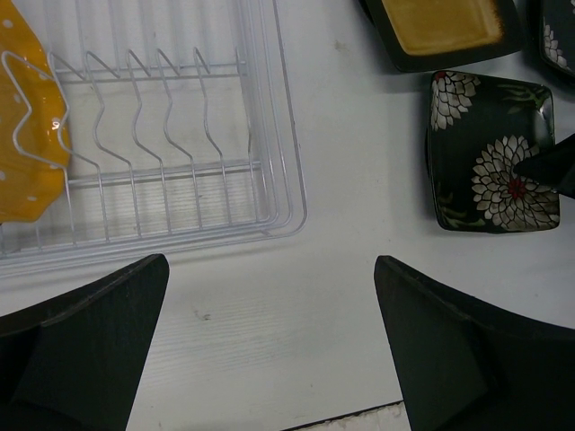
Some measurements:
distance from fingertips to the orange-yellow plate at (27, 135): 28.3 centimetres
